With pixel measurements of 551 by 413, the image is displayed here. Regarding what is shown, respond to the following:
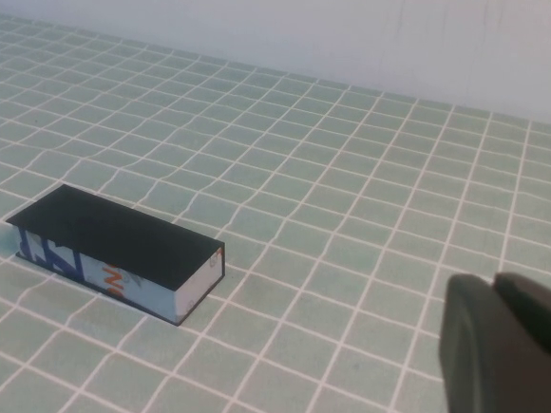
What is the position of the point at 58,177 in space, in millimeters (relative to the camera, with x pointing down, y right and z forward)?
(-33, -247, 659)

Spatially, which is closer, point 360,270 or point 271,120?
point 360,270

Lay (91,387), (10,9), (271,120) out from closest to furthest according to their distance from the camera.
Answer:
(91,387)
(271,120)
(10,9)

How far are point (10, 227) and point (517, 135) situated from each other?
0.625 metres

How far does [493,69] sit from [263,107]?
0.319 meters

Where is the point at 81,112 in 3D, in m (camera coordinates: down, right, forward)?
(-0.131, -0.270, 0.807)

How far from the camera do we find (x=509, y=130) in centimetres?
78.1

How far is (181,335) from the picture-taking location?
458 millimetres

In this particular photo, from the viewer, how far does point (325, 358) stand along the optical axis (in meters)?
0.442

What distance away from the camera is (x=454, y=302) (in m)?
0.109

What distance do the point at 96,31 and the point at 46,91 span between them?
219mm

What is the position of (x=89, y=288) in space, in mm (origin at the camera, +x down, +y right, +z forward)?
(71, -161, 500)

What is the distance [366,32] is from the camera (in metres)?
0.832

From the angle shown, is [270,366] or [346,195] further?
[346,195]

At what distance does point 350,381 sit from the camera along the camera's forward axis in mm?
424

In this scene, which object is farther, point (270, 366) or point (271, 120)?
point (271, 120)

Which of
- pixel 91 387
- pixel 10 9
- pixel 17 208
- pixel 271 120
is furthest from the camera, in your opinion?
pixel 10 9

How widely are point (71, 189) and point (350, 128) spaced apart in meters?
0.383

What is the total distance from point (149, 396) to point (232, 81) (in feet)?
1.991

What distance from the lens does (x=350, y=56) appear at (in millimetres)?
858

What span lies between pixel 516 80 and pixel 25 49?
79.9 centimetres

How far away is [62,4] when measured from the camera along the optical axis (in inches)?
40.60

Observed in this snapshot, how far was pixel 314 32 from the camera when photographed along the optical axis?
0.860 metres
